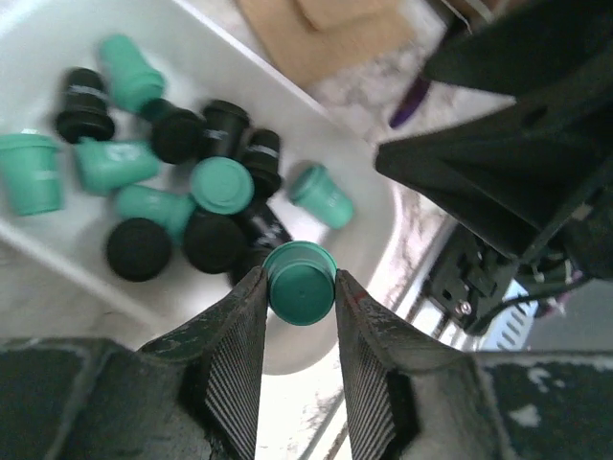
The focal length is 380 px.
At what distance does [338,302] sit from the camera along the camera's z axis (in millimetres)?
129

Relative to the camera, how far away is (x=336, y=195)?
0.270m

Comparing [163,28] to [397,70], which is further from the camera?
[397,70]

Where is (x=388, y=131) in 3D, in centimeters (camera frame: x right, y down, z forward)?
(7.3, -8.8, 33.0)

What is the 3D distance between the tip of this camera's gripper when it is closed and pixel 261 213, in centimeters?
10.4

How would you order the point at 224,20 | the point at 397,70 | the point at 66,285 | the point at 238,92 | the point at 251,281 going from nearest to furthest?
the point at 251,281, the point at 66,285, the point at 238,92, the point at 224,20, the point at 397,70

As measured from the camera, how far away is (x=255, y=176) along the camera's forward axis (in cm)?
24.3

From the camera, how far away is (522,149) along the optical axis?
129 millimetres

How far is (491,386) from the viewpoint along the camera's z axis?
3.2 centimetres

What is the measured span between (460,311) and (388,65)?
227 millimetres

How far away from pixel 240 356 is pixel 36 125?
9.14 inches

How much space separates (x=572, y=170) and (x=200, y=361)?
13.3 cm

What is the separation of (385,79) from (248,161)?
6.76 inches

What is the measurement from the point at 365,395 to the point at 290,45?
0.301m

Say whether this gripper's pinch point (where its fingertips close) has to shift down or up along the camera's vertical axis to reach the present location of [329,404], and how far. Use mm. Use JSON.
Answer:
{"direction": "down", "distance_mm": 108}

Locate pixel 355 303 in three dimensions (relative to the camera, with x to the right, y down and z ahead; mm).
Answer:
(14, 20, 105)

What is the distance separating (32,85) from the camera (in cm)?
22.0

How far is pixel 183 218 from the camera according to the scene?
0.225 m

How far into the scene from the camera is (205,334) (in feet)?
0.272

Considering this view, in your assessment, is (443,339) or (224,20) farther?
(443,339)

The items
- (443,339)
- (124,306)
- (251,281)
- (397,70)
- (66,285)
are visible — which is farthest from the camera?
(397,70)

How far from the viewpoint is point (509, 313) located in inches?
13.25

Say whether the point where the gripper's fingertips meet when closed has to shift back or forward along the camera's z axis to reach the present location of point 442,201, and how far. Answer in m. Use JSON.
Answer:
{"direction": "forward", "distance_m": 0.021}

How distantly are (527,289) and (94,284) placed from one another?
13.96 inches

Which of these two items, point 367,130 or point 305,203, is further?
point 367,130

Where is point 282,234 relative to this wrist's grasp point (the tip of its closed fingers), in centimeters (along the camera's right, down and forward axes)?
(-1.0, -1.6, 10.5)

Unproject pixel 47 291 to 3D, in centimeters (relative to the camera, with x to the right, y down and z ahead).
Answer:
(-15.6, 3.6, 22.4)
